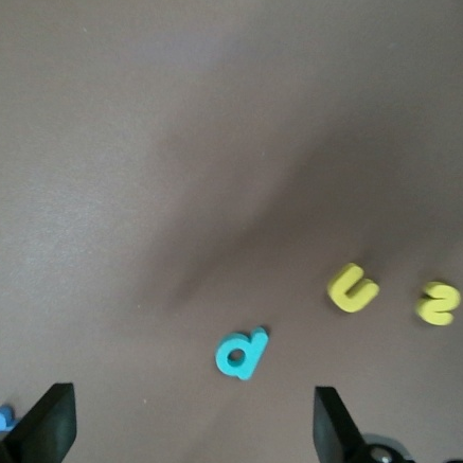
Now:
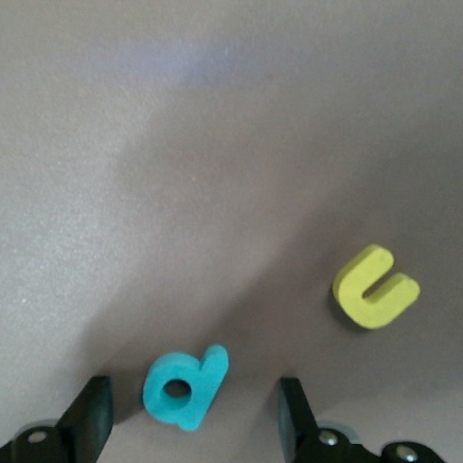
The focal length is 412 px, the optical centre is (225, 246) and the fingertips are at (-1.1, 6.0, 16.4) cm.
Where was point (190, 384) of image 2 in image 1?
[245, 351]
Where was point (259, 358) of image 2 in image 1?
[285, 332]
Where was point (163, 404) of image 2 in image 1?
[228, 364]
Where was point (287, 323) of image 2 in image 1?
[301, 311]
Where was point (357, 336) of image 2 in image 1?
[343, 317]
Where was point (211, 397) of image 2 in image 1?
[258, 359]
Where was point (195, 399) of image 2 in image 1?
[248, 360]
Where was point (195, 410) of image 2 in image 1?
[248, 367]
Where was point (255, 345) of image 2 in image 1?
[283, 324]
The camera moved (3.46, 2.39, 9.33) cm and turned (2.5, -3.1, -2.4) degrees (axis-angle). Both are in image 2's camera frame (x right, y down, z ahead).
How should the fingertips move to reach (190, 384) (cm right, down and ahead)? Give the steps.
Match in image 1: (245, 351)
Lens distortion: small
Corrected for the turn = (245, 351) rotated by (-2.5, 3.1, 2.4) degrees = (263, 372)
Disparity in x = 263 - 190 = 73 px
Pixels from centre = 263 - 225 = 38 px
Depth = (focal length * move right - pixels from centre * move ahead) / disparity = (412 * 3.46 - 38 * 9.33) / 73 = (1425.52 - 354.54) / 73 = 1070.98 / 73 = 14.7 cm
Right of the camera = (x - centre x) * depth / focal length = (190 - 225) * 14.7 / 412 = -1.2 cm
Down from the camera = (y - centre y) * depth / focal length = (384 - 246) * 14.7 / 412 = 4.9 cm
From the fingertips = (right, down, depth) - fingertips = (-1.2, 4.9, 14.7) - (-1.1, 6.0, 16.4) = (-0.1, -1.1, -1.7) cm
If I closed now, would that point be between the fingertips? maybe
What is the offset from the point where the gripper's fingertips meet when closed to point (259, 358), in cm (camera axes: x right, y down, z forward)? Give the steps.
Match in image 1: (285, 332)
Lens distortion: small
Corrected for the turn = (285, 332) rotated by (-2.5, 3.1, 2.4) degrees = (305, 355)
Disparity in x = 305 - 259 = 46 px
Pixels from centre = 305 - 225 = 80 px
Depth = (focal length * move right - pixels from centre * move ahead) / disparity = (412 * 3.46 - 80 * 9.33) / 46 = (1425.52 - 746.4) / 46 = 679.12 / 46 = 14.8 cm
Right of the camera = (x - centre x) * depth / focal length = (259 - 225) * 14.8 / 412 = 1.2 cm
Down from the camera = (y - centre y) * depth / focal length = (358 - 246) * 14.8 / 412 = 4.0 cm
From the fingertips = (right, down, depth) - fingertips = (1.2, 4.0, 14.8) - (-1.1, 6.0, 16.4) = (2.3, -2.0, -1.6) cm
If I closed now, would that point be between the fingertips? no
